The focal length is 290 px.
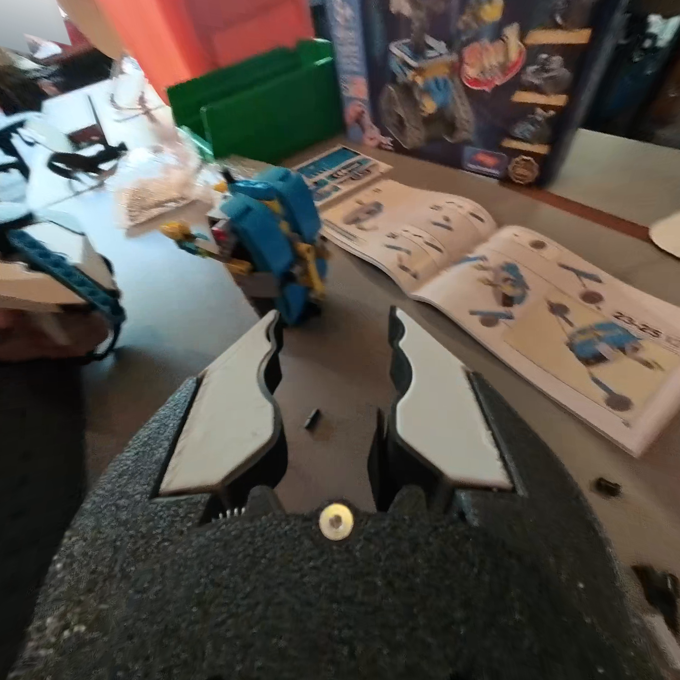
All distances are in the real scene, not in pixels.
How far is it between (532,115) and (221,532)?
1.340 ft

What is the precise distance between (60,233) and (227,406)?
0.663 ft

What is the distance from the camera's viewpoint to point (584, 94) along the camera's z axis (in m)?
0.260

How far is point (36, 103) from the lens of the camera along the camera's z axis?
6.634 ft

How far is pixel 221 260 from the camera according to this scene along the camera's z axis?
208 mm

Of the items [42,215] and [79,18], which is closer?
[42,215]

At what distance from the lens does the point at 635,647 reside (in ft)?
0.135

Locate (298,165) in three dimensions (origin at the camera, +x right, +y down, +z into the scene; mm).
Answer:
(-67, -284, 465)

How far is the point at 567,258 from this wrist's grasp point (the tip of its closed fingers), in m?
0.229

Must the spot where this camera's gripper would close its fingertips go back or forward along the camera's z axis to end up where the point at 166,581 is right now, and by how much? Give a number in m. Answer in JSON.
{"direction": "back", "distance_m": 0.108}

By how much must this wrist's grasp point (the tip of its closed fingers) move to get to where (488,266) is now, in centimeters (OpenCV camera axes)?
(13.3, -5.0, 10.1)

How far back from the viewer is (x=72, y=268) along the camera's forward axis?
0.510 feet

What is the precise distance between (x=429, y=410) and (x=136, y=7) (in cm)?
84.7

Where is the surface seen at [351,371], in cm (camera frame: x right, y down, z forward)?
(0.9, 2.5, 23.1)

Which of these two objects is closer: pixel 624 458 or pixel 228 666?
pixel 228 666

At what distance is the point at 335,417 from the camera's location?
211mm

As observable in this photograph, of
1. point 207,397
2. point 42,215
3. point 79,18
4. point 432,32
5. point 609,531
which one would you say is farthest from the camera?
point 79,18

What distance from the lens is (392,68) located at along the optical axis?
35.2cm

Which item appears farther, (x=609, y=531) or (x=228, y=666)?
(x=609, y=531)

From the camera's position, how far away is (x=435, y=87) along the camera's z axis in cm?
33.2

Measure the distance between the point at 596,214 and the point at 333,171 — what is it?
1.093 ft

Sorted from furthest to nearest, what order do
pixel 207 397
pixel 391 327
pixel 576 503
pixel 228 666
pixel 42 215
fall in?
1. pixel 42 215
2. pixel 391 327
3. pixel 207 397
4. pixel 576 503
5. pixel 228 666

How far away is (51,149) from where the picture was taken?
2.205 feet

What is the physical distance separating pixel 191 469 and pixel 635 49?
2.003 metres

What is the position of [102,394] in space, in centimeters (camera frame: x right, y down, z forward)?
(-21.3, 4.9, 25.6)

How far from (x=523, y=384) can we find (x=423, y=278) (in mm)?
124

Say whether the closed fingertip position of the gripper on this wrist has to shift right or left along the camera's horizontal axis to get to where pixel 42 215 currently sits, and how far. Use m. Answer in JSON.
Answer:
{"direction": "left", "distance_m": 0.213}
